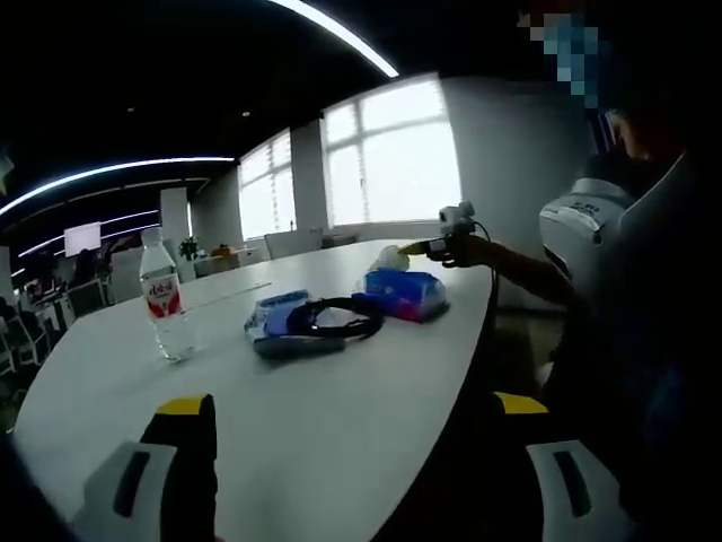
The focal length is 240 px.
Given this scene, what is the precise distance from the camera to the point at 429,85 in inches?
75.54

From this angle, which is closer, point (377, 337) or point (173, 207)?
point (377, 337)

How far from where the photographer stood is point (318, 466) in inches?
4.50

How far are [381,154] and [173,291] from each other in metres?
2.785

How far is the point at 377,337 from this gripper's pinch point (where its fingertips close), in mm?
170

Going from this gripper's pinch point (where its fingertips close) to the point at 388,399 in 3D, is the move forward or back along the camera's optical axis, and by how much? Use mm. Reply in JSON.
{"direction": "forward", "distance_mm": 53}

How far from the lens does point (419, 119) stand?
84.04 inches

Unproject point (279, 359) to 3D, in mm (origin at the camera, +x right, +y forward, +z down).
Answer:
(-92, 253, 87)

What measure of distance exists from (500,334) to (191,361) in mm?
2170

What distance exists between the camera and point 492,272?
1.797ft

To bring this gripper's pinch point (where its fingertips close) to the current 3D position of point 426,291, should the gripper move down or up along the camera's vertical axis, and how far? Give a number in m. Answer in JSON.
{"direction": "up", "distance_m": 0.038}

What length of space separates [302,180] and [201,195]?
427.6 cm

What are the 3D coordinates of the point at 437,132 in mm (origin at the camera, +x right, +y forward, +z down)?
(822, 2074, -1599)

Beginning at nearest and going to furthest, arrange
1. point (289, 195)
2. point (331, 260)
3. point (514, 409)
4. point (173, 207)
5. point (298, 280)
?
point (514, 409)
point (298, 280)
point (331, 260)
point (289, 195)
point (173, 207)

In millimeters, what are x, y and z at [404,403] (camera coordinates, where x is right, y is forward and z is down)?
(35, 169, 94)

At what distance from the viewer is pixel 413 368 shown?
0.215 metres

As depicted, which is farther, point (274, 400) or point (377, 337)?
point (377, 337)

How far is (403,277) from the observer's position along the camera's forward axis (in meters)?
0.369

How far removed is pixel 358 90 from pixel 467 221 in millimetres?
3008

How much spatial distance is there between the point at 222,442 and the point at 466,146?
261.4cm

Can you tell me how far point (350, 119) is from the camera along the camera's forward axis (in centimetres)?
260.1

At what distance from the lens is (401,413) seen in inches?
6.25

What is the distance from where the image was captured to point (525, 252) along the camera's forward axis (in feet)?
6.130

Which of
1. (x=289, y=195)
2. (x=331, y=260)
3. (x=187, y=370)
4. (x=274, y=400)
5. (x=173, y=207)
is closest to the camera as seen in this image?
(x=274, y=400)

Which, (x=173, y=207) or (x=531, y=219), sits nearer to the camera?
(x=531, y=219)

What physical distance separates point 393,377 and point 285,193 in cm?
387.5

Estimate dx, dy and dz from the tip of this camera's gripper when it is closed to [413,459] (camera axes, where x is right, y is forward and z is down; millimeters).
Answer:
(36, -9, 57)
